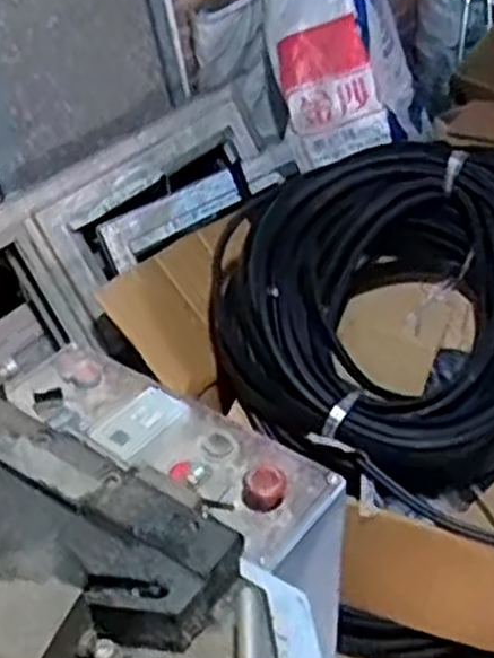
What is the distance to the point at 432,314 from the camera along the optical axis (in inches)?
68.28

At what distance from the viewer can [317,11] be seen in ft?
6.49

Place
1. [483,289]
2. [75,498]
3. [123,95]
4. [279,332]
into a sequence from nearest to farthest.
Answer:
1. [75,498]
2. [279,332]
3. [483,289]
4. [123,95]

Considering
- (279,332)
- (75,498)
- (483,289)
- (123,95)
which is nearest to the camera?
(75,498)

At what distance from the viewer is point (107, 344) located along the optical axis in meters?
1.72

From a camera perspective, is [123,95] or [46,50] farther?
[123,95]

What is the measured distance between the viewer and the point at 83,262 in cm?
172.5

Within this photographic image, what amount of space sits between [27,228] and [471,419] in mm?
861

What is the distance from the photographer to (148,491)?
718 mm

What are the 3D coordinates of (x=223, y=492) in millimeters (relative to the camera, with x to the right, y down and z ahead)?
(-22, 154, 845)

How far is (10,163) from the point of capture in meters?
1.75

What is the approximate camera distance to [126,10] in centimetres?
189.3

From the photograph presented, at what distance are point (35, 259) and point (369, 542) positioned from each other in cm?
79.1

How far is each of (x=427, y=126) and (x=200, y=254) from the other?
106.5 centimetres

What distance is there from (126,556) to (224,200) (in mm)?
1281

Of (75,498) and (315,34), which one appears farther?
(315,34)

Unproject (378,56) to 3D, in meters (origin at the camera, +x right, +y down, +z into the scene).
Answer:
(0.348, -0.723, 2.353)

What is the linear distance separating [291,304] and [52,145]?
63.9cm

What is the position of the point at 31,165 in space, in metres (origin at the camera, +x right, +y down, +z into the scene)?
(-0.428, -0.326, 1.788)

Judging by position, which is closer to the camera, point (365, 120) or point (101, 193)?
point (101, 193)

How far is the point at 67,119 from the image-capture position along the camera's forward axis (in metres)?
1.82

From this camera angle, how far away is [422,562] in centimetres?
142.6

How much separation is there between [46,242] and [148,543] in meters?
1.09
